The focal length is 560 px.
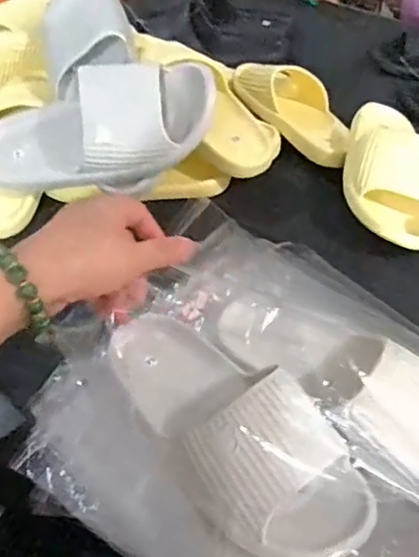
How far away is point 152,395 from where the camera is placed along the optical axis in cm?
49.2

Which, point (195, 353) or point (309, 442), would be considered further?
point (195, 353)

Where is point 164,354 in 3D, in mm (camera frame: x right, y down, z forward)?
(-40, 70, 512)

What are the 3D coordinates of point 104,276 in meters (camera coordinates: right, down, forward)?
(-0.068, -0.001, 0.372)

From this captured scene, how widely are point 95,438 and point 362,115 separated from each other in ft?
1.735

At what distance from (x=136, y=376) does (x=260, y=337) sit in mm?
119

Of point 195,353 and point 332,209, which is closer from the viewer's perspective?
point 195,353

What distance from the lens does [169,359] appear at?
19.96 inches

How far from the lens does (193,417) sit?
473 mm

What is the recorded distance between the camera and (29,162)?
2.239 feet

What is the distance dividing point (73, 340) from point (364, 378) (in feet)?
0.915

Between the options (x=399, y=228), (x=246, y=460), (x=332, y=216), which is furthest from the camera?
(x=332, y=216)

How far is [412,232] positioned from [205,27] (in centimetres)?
57.5

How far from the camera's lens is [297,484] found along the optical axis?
40.1 centimetres

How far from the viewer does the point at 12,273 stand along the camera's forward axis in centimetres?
32.6

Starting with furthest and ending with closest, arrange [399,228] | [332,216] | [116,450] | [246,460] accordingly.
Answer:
1. [332,216]
2. [399,228]
3. [116,450]
4. [246,460]

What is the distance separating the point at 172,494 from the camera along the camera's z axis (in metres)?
0.421

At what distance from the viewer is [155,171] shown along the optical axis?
2.090 feet

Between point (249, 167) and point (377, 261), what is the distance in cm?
18.8

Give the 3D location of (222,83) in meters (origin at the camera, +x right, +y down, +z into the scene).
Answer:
(0.017, -0.244, 0.725)

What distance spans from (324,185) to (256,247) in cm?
16.9

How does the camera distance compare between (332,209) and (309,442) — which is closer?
(309,442)

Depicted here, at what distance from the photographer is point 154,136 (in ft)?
2.025
